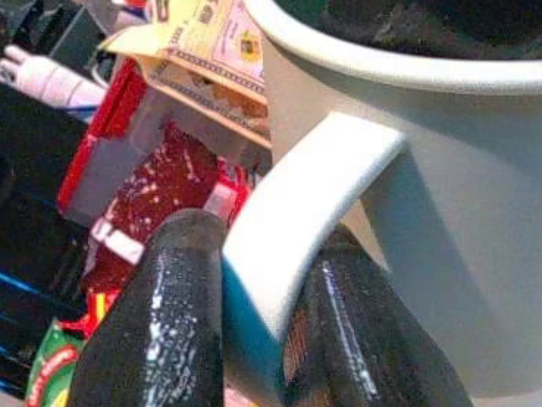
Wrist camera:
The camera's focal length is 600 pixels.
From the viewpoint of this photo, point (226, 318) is 3.1 in away.
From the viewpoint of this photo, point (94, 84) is 29.5 in away.
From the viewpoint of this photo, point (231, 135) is 22.3 in away.
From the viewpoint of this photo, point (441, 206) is 3.8 in away.
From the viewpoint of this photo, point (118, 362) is 2.5 in away.
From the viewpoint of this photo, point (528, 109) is 3.3 in away.
